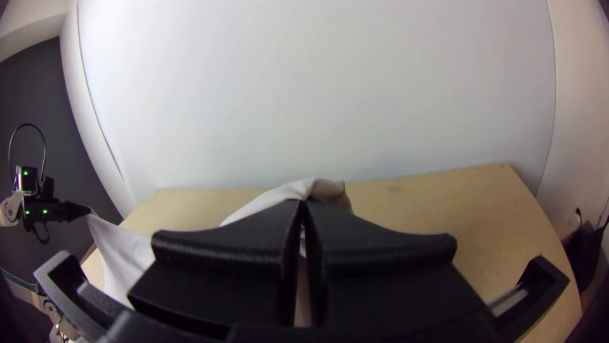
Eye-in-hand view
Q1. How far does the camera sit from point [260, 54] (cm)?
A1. 44.1 centimetres

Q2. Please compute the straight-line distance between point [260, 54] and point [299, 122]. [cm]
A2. 17.6 centimetres

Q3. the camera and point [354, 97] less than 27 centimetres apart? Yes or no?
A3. no

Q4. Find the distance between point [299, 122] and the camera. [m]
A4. 0.492 metres

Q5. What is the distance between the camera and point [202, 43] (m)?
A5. 0.455 metres

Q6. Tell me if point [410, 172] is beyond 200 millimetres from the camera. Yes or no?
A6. yes

